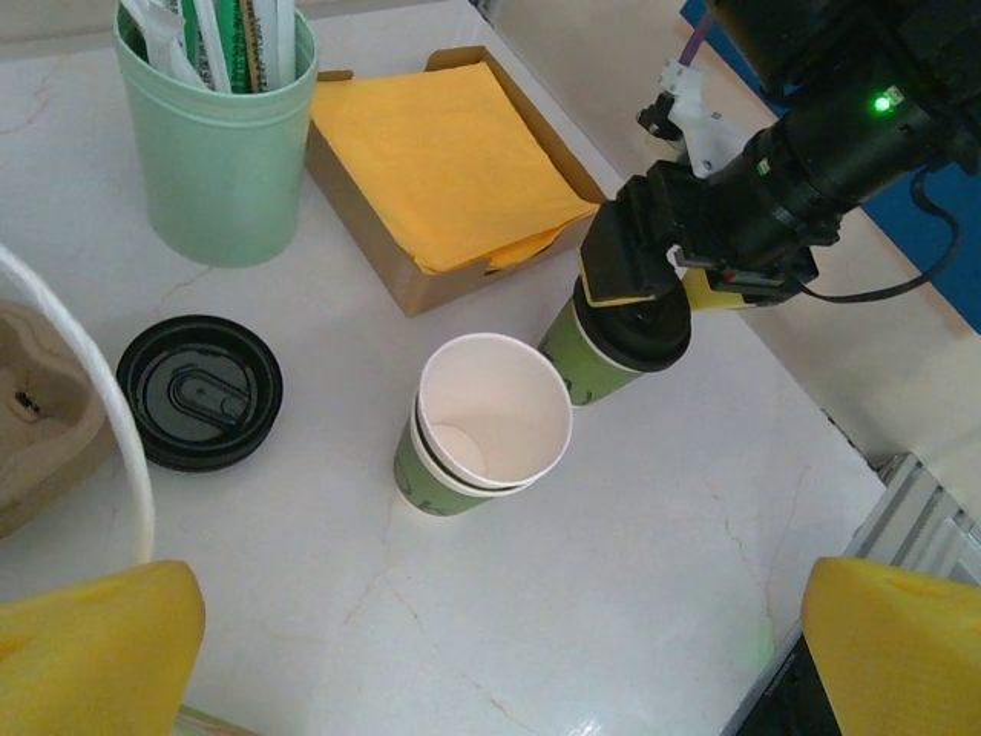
If something struck the loose black lid on its left as seen in the photo, would the loose black lid move toward the middle or the edge of the frame?
=> the middle
To centre the loose black lid in the shot, which way should the camera pan, right or left?
=> left
